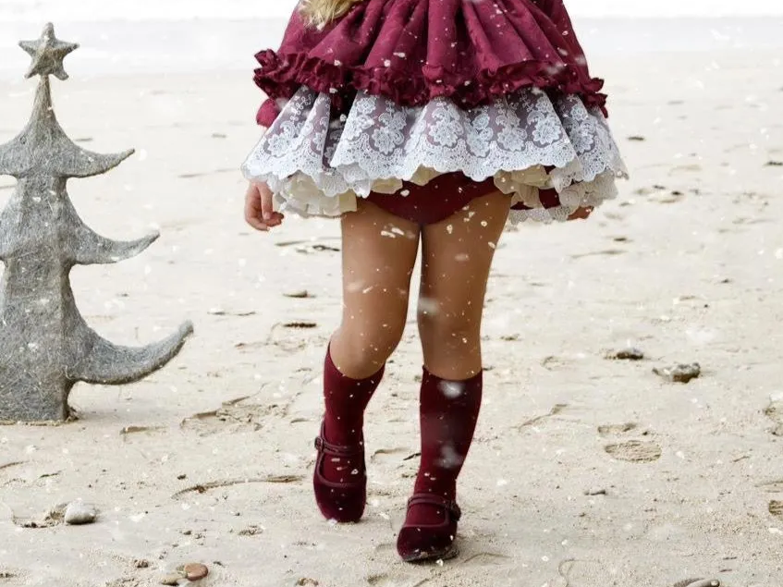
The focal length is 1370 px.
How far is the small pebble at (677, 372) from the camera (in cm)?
391.8
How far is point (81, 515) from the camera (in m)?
3.05
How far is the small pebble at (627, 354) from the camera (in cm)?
410.9
